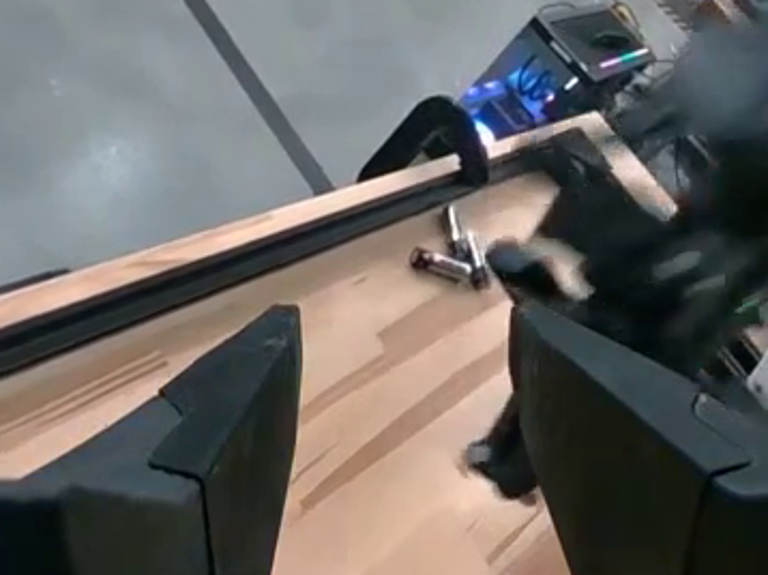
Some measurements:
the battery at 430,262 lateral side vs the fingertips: right
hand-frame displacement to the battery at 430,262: 0.050 m to the right, 0.164 m down, 0.407 m forward
